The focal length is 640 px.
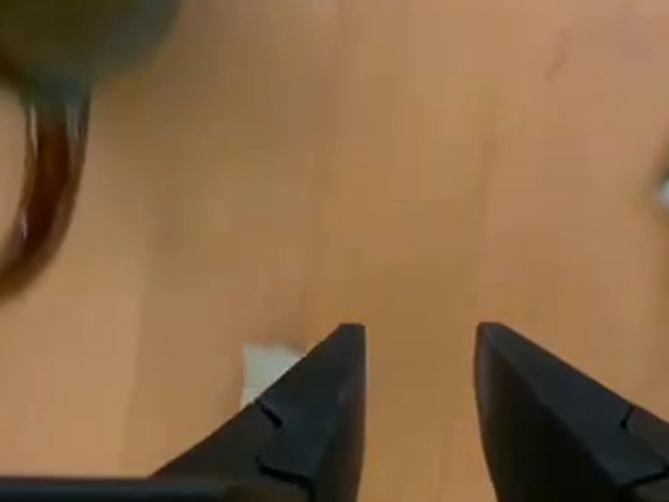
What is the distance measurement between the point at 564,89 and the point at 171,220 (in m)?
0.112

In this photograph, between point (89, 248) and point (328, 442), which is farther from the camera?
point (89, 248)

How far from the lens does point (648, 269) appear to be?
0.162m

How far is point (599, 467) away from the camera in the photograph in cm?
6.3

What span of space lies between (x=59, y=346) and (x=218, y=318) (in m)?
0.048

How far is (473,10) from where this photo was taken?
0.553ft

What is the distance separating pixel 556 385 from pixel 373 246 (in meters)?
0.095

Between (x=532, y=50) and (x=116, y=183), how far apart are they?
12.0 centimetres

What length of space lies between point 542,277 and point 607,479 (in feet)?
0.359

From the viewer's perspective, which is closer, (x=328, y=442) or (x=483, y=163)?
(x=328, y=442)

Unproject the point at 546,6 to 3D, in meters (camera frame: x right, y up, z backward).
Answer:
(0.056, 0.065, -0.166)

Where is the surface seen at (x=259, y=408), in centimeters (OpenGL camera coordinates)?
(-0.8, -1.8, -7.3)

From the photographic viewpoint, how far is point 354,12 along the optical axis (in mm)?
173

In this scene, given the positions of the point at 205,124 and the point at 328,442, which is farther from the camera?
the point at 205,124

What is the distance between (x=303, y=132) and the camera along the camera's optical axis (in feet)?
0.571

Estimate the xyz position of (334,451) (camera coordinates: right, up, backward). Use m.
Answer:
(0.000, -0.023, -0.072)

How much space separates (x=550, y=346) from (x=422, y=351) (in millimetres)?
33

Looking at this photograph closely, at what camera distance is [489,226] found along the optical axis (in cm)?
16.8

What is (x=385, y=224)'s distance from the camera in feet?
0.562

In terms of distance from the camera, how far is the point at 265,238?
0.175m

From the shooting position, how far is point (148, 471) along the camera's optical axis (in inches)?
7.04
